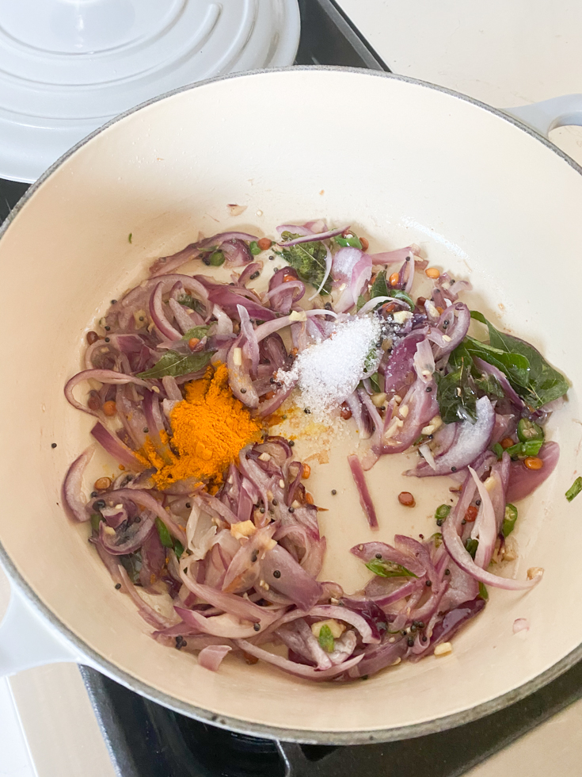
Question: Is the surface at (362,511) more remote from the camera than the sliced red onion near (294,666)?
Answer: yes

Question: Now find how far the white salt pile near (335,365) is from the sliced red onion near (294,666). Roughly is fine.
Answer: roughly 12 centimetres

Question: Length of the straight line joining the spice near (204,432) and the curry leaf near (520,375)? Roughly is fine.
Answer: roughly 13 centimetres

Question: Is the surface at (201,37) less than 20 centimetres away from where the picture was taken?
Answer: no

Question: how far away is the white salt pile near (335,365) from the camera in this shot
Roughly is fine.
Answer: roughly 32 centimetres

Question: Next, the distance between the surface at (410,648) and the surface at (362,511). Roughly is fine.
Answer: roughly 6 centimetres

Question: I need to know which is nearer the camera, the surface at (410,648) or the surface at (275,194).
Answer: the surface at (410,648)

